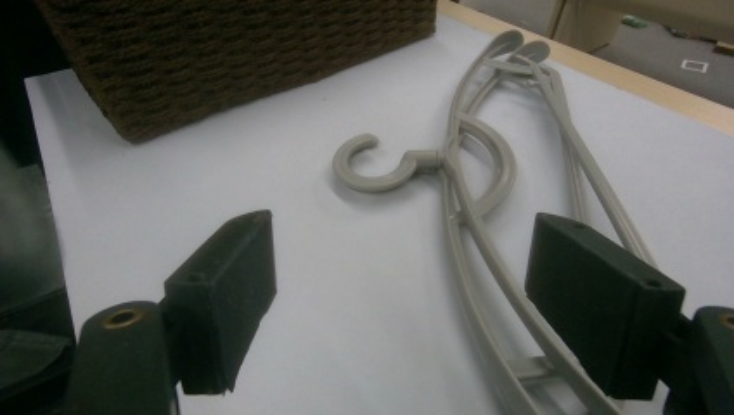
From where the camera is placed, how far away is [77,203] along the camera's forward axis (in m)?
0.282

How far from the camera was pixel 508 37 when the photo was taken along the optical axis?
1.313 feet

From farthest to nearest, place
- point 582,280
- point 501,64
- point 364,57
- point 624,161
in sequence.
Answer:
point 364,57
point 501,64
point 624,161
point 582,280

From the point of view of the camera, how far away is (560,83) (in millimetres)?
354

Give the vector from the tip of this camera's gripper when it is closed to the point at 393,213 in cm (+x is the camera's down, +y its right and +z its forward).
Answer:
(-0.5, 1.1, 15.7)

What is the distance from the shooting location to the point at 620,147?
0.314 metres

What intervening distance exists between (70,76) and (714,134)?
2.109 ft

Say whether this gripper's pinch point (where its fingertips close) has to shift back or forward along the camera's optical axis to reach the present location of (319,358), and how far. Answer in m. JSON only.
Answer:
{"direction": "forward", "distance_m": 0.088}

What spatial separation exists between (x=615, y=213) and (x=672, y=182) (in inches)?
3.30

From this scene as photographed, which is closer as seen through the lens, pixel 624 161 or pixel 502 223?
pixel 502 223

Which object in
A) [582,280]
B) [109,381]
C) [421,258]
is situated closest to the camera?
[109,381]

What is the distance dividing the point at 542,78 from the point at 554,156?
9.3 cm

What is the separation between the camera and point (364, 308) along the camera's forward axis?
219 mm

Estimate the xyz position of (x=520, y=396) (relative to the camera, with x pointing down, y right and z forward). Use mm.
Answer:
(84, 69, 167)

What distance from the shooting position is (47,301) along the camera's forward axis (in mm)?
336

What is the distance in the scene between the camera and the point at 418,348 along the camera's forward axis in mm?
203

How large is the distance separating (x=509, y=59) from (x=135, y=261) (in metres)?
0.382

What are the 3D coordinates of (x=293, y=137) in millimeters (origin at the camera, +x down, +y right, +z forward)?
(-64, -64, 334)

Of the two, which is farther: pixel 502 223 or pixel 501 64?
pixel 501 64

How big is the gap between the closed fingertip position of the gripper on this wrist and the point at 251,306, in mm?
47

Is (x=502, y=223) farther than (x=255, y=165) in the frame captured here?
No

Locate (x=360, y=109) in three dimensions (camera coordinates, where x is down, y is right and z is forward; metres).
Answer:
(-0.096, -0.004, 0.362)

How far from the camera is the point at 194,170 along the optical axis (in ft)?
1.002

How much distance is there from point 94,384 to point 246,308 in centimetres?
3.3

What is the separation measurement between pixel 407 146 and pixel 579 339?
25.3 cm

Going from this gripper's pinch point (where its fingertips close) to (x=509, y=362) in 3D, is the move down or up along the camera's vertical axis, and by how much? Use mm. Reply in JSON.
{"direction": "down", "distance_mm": 68}

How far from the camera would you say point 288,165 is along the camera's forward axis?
12.14 inches
